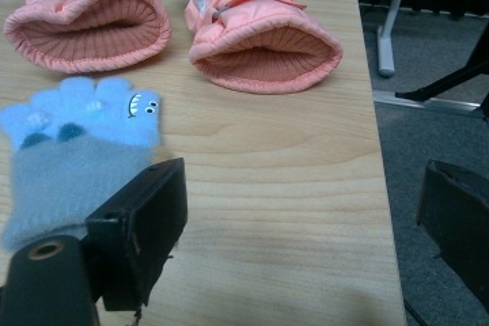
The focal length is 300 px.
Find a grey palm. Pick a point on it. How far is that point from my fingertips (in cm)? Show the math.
Where the fingertips would meet: at (295, 179), depth ≈ 11.2 cm
Grey palm: at (75, 185), depth ≈ 12.7 cm
Forward = object depth − fingertip depth = 12.7 − 11.2 = 1.5 cm
Right of the fingertips ≈ -9.4 cm
Down from the fingertips ≈ 0.3 cm
Distance = √(forward² + right² + down²) = √(1.5² + (-9.4)² + 0.3²) = 9.5 cm
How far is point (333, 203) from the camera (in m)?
0.14
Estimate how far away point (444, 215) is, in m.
0.08
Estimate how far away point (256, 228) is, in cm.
13.4
